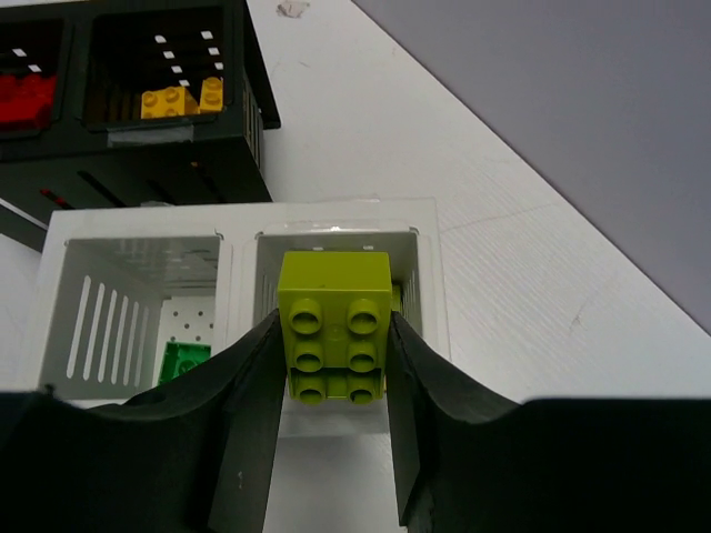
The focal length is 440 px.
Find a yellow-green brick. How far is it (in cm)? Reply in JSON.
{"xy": [334, 293], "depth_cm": 12.5}
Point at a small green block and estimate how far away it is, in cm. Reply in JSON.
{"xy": [181, 358], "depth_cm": 27.7}
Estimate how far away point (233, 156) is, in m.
0.236
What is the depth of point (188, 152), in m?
0.229
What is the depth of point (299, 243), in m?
0.212
